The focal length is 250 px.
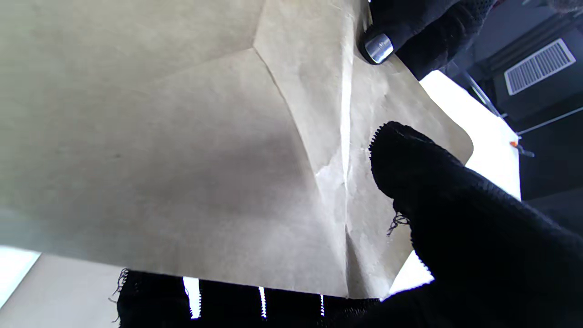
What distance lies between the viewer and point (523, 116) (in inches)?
94.21

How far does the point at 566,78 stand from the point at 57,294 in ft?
11.289

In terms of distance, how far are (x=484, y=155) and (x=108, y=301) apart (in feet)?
3.814

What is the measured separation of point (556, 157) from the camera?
85.60 inches

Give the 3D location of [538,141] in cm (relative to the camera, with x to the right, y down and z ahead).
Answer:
(235.4, -21.1, 229.6)

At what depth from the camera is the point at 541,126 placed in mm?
2290

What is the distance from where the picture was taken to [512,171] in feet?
3.139

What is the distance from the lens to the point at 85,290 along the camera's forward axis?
38.0cm

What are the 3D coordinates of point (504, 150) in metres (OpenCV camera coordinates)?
(0.889, -0.055, 1.005)

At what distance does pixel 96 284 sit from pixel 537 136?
3306 millimetres

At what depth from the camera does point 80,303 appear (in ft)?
1.227

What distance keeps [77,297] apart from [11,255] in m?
0.114

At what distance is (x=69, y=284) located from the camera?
37.7 centimetres

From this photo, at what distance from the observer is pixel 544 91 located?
2255 mm

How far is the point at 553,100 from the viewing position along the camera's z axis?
7.269 feet

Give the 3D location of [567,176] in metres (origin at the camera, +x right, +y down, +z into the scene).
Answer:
(2.421, 0.105, 2.099)
